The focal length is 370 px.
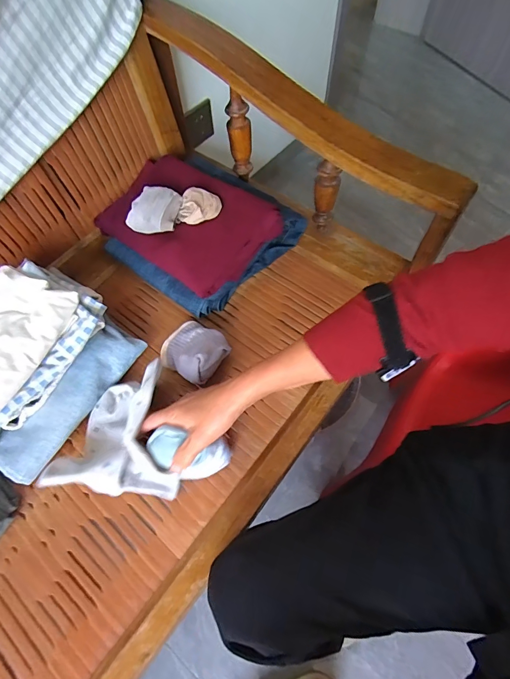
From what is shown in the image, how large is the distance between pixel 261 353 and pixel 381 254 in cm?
27.3

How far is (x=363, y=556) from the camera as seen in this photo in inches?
14.47

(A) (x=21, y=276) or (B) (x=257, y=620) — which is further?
(A) (x=21, y=276)

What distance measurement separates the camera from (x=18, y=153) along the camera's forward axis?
495 millimetres

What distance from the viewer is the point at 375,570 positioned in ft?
1.184

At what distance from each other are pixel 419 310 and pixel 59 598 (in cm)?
49.8

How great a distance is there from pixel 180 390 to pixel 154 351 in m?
0.081

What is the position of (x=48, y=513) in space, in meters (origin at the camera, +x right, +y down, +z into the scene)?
(-0.261, 0.221, 0.464)

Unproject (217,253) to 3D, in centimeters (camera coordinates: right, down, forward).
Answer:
(-5.7, -13.2, 56.0)

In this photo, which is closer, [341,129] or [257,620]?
[257,620]

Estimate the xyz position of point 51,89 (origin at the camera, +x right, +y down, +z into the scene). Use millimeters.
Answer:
(-276, -339, 496)

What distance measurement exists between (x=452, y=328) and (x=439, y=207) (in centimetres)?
21.5

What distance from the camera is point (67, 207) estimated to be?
1.935 ft

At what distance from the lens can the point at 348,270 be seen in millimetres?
620

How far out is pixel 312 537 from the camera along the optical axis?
0.379 meters

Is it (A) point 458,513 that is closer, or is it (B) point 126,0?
(A) point 458,513

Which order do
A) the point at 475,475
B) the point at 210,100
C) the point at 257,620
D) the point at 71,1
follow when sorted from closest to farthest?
the point at 257,620, the point at 475,475, the point at 71,1, the point at 210,100

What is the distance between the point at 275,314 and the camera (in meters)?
0.592

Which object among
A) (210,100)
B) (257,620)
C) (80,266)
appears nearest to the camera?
(257,620)

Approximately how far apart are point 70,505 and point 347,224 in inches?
41.87

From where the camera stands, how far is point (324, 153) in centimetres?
50.6

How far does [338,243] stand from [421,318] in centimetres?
35.3

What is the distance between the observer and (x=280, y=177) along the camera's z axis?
1284 mm
